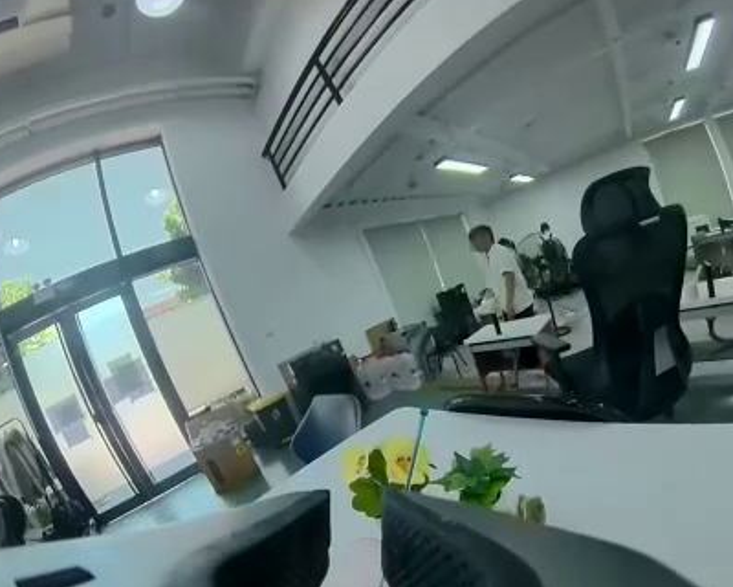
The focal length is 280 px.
Range to pixel (387, 257)?
[A] 8.03m [B] 4.42m
Answer: [B] 4.42m
Of pixel (343, 554) and pixel (424, 167), which is a longer way from the camera?
[A] pixel (424, 167) [B] pixel (343, 554)
Answer: [A] pixel (424, 167)
Compute the depth of pixel (380, 248) in camera coordinates.
[A] 4.38m [B] 3.12m
Answer: [A] 4.38m
is pixel (175, 316) nearer to camera compared to pixel (523, 132)
[A] Yes [B] No
Answer: [A] Yes
camera to pixel (112, 494) distance pls
[A] 2.81m [B] 1.79m
Answer: [B] 1.79m
